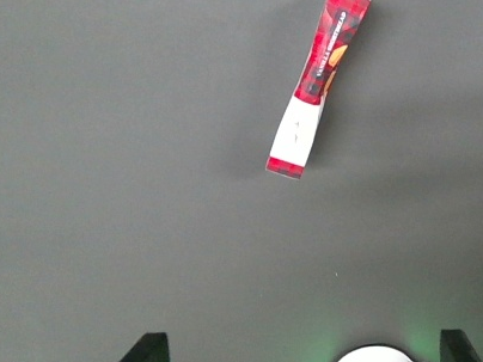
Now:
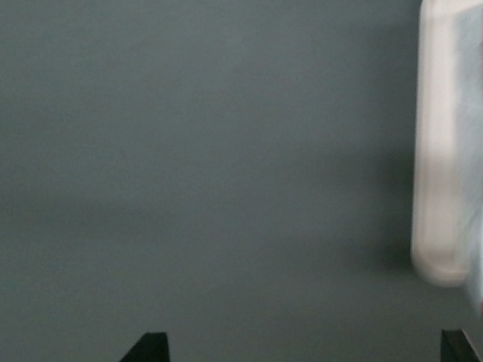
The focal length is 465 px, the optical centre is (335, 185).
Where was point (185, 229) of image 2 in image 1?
[396, 37]
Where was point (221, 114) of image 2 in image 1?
out of view
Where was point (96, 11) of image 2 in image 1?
out of view
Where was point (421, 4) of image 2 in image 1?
out of view
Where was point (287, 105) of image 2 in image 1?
out of view
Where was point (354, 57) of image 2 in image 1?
out of view
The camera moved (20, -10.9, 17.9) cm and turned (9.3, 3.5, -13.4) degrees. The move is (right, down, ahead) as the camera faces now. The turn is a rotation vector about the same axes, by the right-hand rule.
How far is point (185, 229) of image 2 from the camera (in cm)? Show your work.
Match in image 1: (396, 37)
Lens distortion: small
Without the rotation = (396, 37) rotated by (-9.3, -3.5, 13.4) degrees = (389, 131)
Disparity in x = 389 - 185 = 204 px
Pixels from centre = 389 - 335 = 54 px
Depth = (focal length * move right - pixels from centre * move ahead) / disparity = (465 * 20 - 54 * 17.9) / 204 = (9300 - 966.6) / 204 = 8333.4 / 204 = 40.9 cm
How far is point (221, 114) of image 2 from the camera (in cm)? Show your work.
Match in image 1: out of view, so can't triangulate
Depth by eye ≈ 38.5 cm
